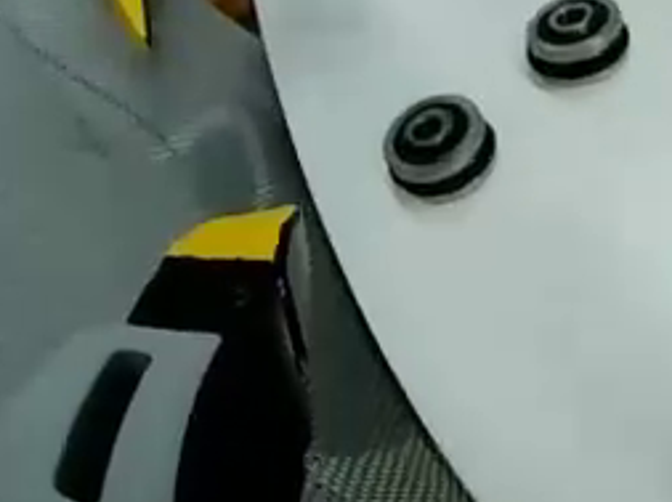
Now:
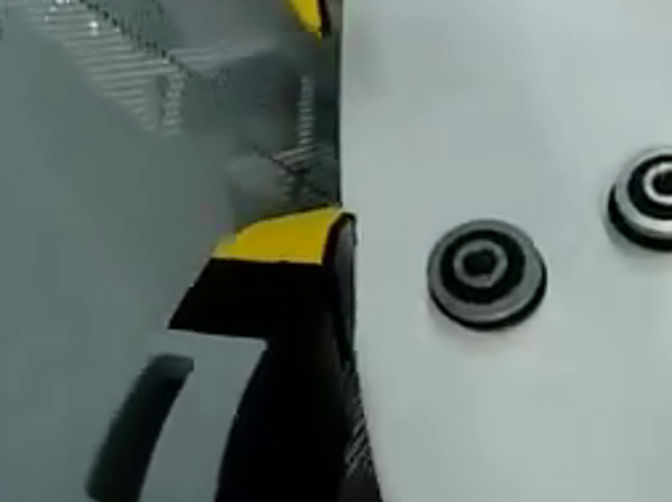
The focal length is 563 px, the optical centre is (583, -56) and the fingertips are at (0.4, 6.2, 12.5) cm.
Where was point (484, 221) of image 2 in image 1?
[426, 100]
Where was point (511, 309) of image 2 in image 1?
[464, 160]
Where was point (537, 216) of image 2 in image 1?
[468, 85]
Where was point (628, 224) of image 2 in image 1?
[544, 62]
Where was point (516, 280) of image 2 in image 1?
[463, 131]
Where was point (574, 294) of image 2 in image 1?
[517, 139]
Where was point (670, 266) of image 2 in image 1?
[593, 91]
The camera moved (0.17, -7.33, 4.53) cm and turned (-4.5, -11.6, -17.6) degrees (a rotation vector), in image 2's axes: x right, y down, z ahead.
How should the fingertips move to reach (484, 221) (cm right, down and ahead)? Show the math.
Same point in image 1: (426, 100)
Lens distortion: too large to triangulate
Depth ≈ 19.2 cm
Right of the camera ≈ -3.7 cm
Down from the camera ≈ 10.5 cm
Offset = (right, down, depth) − fingertips = (-3.7, 10.5, 19.2) − (0.4, 6.2, 12.5) = (-4.1, 4.3, 6.7) cm
If I closed now, would that point be between the fingertips? no
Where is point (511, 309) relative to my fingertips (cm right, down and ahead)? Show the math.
Same point in image 1: (464, 160)
Lens distortion: too large to triangulate
Depth ≈ 16.2 cm
Right of the camera ≈ -2.5 cm
Down from the camera ≈ 12.5 cm
Offset = (right, down, depth) − fingertips = (-2.5, 12.5, 16.2) − (0.4, 6.2, 12.5) = (-2.9, 6.3, 3.7) cm
If I closed now, would that point be between the fingertips? no
